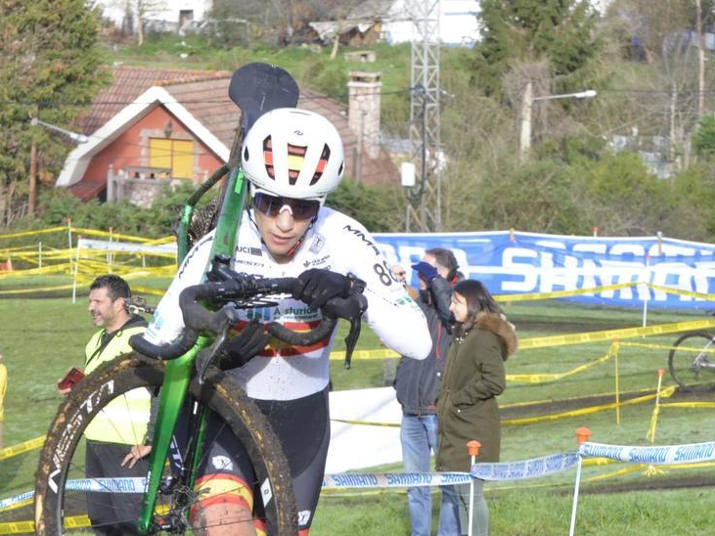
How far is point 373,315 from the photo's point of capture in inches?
216

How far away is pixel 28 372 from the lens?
811 inches

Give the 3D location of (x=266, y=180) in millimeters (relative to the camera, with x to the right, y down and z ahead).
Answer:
(-332, -320, 5178)

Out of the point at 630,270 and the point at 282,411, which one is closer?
the point at 282,411

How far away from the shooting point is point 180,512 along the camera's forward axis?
5.31m

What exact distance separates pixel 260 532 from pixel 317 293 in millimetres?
949

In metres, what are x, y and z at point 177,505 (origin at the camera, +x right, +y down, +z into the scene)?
(-0.68, 0.90, 5.35)

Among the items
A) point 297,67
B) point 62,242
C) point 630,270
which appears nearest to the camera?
point 630,270

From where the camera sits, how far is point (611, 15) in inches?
3022

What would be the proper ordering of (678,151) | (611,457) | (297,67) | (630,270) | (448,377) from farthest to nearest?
(297,67), (678,151), (630,270), (448,377), (611,457)

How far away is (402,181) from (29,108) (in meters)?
15.0

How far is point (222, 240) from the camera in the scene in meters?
5.37

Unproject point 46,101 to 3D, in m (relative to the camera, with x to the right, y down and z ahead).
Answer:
(-10.49, -5.62, 47.66)

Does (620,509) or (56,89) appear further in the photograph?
(56,89)

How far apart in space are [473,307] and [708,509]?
8.11ft

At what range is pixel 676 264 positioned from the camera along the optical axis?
25788 millimetres

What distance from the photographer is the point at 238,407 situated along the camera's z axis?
5.11 m

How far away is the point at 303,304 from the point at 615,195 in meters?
40.8

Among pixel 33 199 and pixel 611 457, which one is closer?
pixel 611 457

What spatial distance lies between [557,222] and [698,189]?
5916 millimetres

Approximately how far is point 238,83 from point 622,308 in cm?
2122

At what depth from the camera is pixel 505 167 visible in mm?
43640

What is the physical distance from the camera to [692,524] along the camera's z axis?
10006 millimetres
